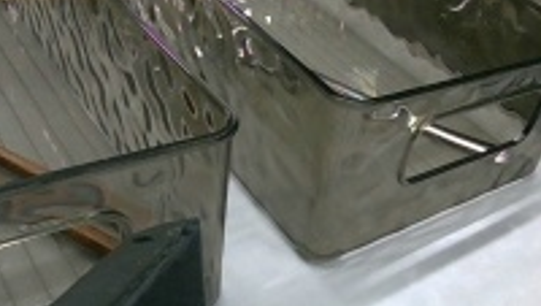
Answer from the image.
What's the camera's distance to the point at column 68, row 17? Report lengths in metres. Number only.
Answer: 0.277
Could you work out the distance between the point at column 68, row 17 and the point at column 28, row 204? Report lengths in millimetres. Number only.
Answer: 154
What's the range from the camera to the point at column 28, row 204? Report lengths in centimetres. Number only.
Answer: 14.3
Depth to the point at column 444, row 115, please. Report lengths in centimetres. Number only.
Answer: 21.2
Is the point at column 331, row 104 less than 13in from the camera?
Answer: yes
